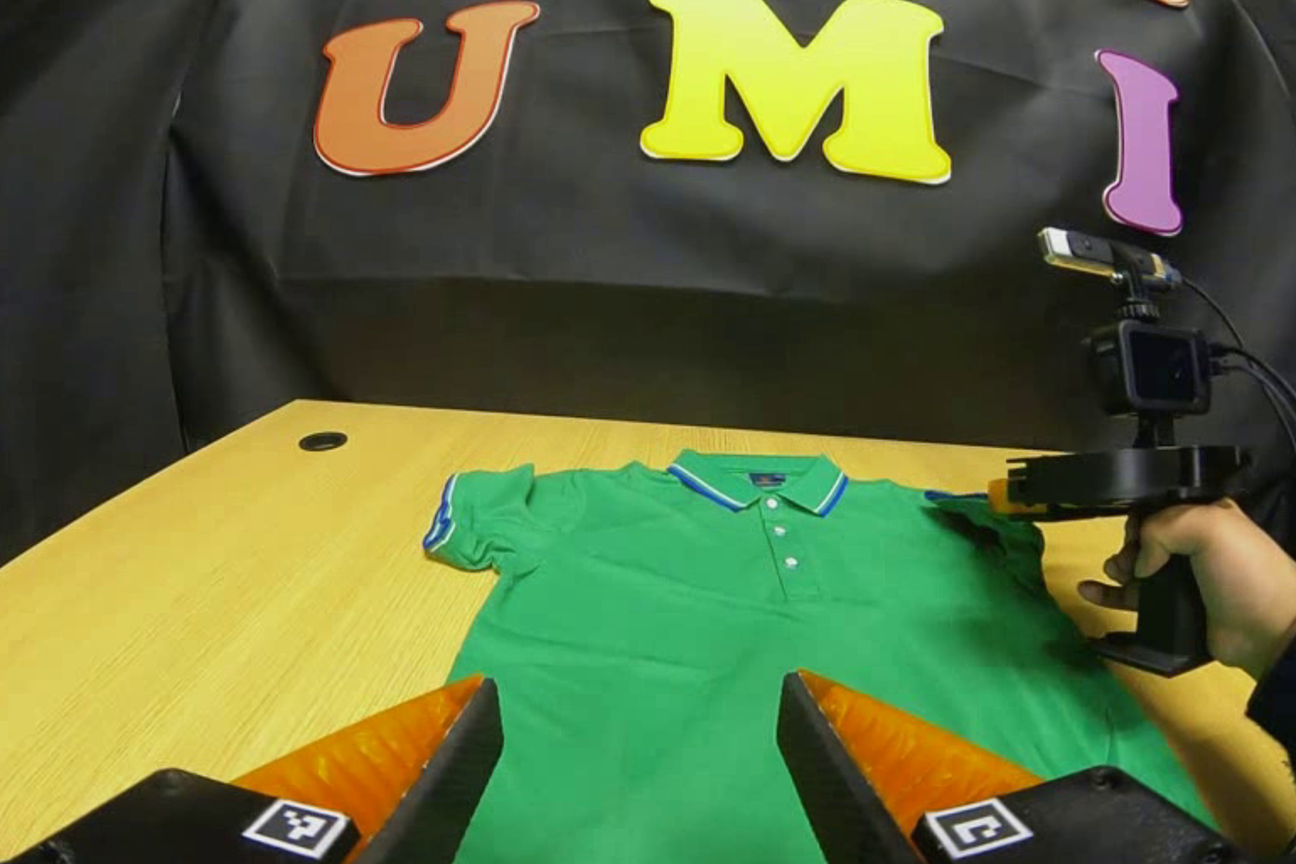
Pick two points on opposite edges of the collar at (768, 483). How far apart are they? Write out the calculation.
Actual size ≈ 15.6 cm
Edges: (677, 479), (844, 487)
Size in the image = √((844 − 677)² + (487 − 479)²) = 167 px
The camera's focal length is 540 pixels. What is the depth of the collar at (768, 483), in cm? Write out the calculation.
Depth = focal length × actual size / size in the image = 540 × 15.6 / 167 = 50.4 cm
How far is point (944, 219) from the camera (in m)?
0.487
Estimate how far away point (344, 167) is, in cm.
50.1
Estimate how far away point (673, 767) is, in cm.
20.5
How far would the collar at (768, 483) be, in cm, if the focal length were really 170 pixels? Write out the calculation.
Depth = focal length × actual size / size in the image = 170 × 15.6 / 167 = 15.9 cm
